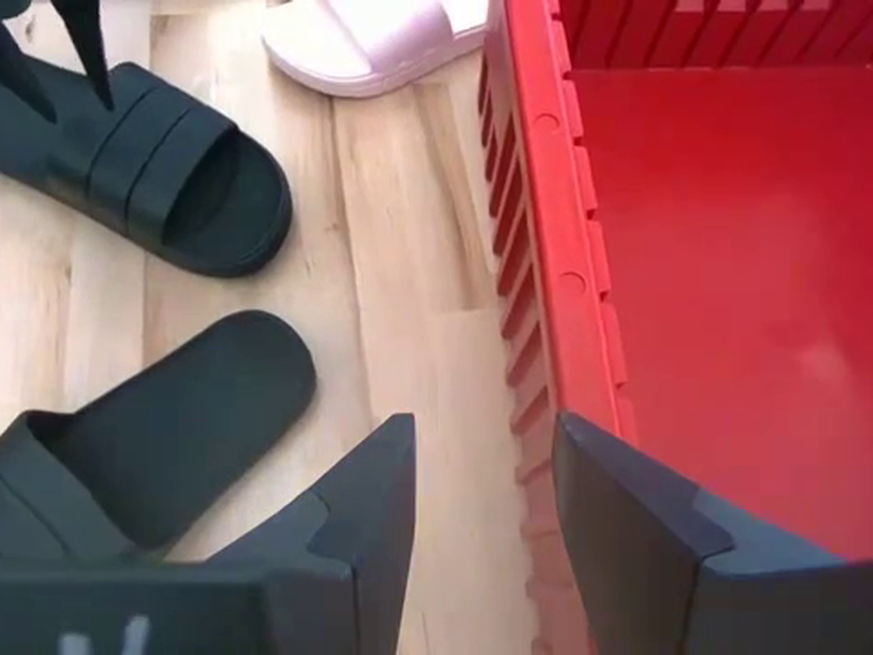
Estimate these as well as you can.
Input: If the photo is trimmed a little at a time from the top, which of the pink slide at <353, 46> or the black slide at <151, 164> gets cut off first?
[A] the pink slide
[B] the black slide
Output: [A] the pink slide
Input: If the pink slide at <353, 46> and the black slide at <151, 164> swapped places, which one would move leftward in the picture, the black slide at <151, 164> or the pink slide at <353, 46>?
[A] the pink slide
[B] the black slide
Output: [A] the pink slide
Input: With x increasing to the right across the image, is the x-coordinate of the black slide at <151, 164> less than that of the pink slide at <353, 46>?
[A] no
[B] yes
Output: [B] yes
